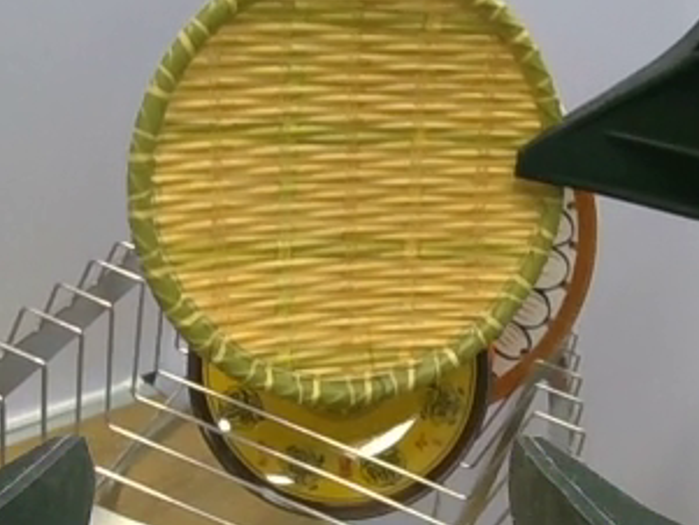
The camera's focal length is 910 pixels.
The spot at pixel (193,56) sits 32.8 cm from the camera.
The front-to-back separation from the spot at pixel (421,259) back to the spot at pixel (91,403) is 60.6 cm.
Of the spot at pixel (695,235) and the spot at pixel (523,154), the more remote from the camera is the spot at pixel (695,235).
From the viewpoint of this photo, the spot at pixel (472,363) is 46.0 cm away.
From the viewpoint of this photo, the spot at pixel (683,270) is 74.7 cm away.
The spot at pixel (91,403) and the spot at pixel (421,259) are 69.9 cm apart.
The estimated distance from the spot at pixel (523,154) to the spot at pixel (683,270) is 43.0 cm.
